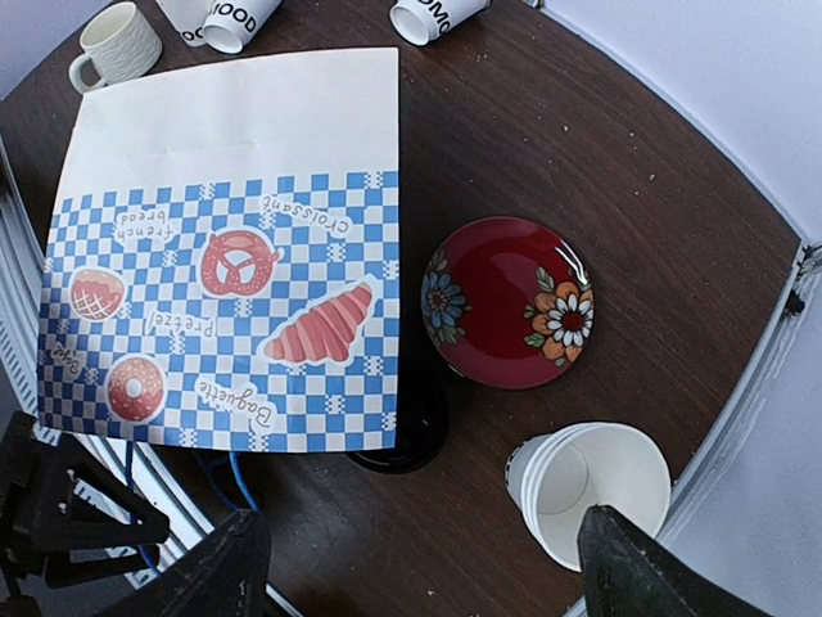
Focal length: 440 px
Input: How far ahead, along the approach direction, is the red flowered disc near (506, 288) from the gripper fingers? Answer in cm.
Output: approx. 29.8 cm
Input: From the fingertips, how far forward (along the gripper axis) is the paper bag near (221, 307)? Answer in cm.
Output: approx. 17.0 cm
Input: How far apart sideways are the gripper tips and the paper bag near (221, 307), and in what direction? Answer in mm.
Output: left: 125 mm
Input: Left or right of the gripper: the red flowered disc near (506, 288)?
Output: right
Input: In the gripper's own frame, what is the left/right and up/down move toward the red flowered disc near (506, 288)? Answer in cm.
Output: right: 7.7 cm / down: 5.4 cm
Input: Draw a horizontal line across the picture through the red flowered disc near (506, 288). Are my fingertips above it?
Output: no
